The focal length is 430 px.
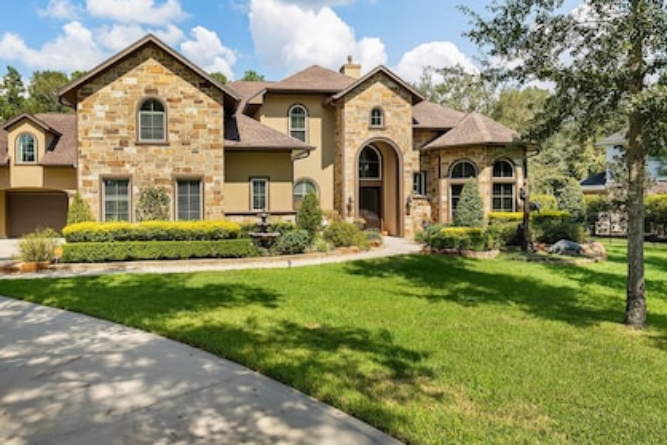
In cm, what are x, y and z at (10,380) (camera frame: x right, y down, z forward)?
(-335, 164, 405)

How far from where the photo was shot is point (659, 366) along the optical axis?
576 centimetres

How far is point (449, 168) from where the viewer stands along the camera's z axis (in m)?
21.1

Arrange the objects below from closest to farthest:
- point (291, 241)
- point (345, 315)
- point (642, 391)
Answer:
point (642, 391) < point (345, 315) < point (291, 241)

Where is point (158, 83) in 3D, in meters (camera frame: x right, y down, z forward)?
(-6.44, -5.11, 14.68)

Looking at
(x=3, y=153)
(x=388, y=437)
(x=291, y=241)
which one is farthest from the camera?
(x=3, y=153)

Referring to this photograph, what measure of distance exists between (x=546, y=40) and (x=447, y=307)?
476 cm

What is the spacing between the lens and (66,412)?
3.53 meters

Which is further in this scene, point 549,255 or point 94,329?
point 549,255

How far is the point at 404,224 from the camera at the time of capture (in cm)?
2168

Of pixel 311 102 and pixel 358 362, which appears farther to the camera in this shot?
pixel 311 102

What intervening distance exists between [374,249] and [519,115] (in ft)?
95.0

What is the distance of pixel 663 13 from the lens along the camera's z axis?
6.46 metres

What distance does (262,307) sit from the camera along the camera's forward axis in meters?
7.54

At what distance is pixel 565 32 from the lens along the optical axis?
7.37 metres

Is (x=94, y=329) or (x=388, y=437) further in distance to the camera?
(x=94, y=329)

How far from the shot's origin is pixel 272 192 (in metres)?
17.5

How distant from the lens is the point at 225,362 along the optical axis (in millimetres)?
4926

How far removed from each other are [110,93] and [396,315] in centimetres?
1285

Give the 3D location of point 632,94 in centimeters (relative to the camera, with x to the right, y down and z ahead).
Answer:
(418, -185, 681)

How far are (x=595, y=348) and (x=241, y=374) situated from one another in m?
4.66

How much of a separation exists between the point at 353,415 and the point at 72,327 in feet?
14.6

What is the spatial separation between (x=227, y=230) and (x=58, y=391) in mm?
9602
